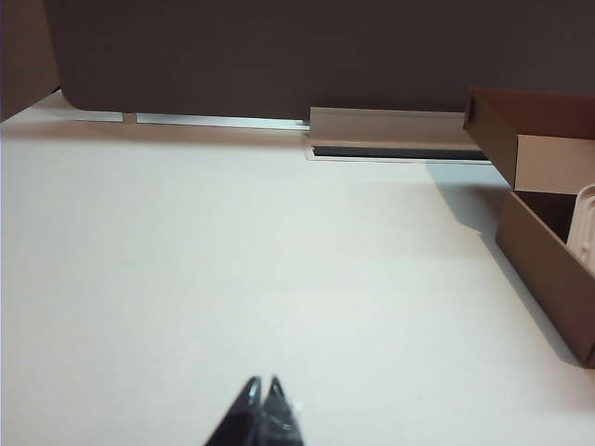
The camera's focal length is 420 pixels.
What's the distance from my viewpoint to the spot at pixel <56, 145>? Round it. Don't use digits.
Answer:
Sixty-four centimetres.
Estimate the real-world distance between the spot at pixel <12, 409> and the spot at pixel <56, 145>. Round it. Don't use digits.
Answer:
Forty-nine centimetres.
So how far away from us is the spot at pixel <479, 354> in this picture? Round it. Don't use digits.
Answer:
Thirty-two centimetres.
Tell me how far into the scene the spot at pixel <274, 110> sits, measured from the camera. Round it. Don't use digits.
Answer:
Seventy-six centimetres.
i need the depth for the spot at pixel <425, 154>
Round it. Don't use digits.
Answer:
Seventy-one centimetres.
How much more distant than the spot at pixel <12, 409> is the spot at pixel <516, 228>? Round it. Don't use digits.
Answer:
Eighteen centimetres.
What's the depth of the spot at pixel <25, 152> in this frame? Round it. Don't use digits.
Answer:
Sixty-one centimetres.
